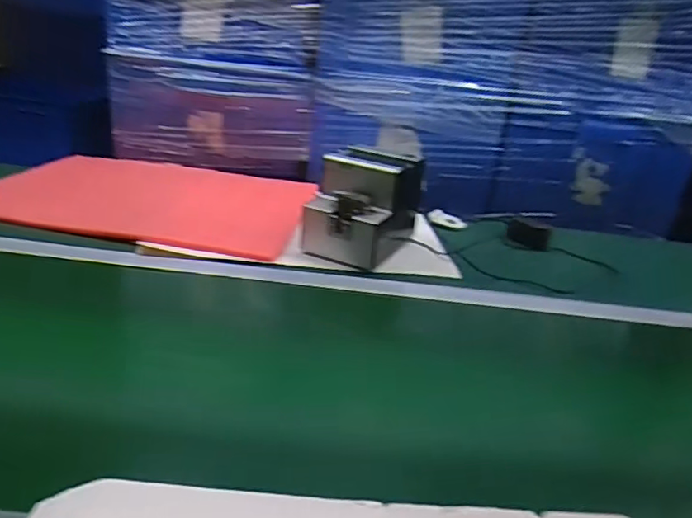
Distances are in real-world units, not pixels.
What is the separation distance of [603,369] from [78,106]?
2.29 meters

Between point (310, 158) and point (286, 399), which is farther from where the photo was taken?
point (286, 399)

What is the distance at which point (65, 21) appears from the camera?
229.1 cm

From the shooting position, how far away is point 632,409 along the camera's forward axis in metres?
1.18

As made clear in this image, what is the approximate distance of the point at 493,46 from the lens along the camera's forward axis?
1101 millimetres

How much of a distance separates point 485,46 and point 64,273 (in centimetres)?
93.6

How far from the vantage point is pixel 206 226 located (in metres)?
1.08

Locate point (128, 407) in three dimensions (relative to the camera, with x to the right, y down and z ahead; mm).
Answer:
(-441, 301, 1129)

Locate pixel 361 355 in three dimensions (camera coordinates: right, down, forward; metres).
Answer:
(0.039, 0.243, 1.405)

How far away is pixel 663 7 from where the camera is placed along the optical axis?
107.8cm

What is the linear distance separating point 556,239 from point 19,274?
100.9 centimetres

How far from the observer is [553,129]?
1201 mm

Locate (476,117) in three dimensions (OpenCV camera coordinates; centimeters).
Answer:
(27.1, -29.6, 116.2)

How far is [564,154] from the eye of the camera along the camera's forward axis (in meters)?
1.22

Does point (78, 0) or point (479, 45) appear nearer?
point (479, 45)

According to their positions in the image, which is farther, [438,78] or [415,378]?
[415,378]

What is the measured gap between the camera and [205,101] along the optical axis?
114.4 cm

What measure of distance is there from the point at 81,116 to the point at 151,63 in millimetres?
1554

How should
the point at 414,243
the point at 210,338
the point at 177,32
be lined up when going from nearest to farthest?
the point at 414,243, the point at 177,32, the point at 210,338

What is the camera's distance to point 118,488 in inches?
16.17

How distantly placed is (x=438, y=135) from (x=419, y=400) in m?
0.66

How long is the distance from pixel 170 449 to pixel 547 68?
1.10 m

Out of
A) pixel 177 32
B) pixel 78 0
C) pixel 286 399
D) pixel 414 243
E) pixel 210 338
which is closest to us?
pixel 414 243
